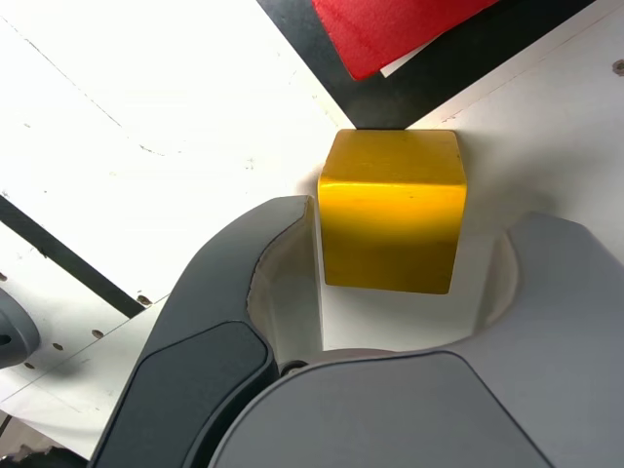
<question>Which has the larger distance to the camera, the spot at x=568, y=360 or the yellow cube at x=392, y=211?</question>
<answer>the yellow cube at x=392, y=211</answer>
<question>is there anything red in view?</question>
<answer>yes, near the top</answer>
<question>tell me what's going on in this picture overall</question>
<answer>a grey gripper is reaching over a scuffed white surface, with a shiny yellow cube sitting between its open fingers. black strips run across the surface, forming a corner just beyond the cube, and part of something red sits on the black at the top.</answer>
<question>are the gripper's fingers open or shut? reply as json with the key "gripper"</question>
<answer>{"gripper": "open"}</answer>
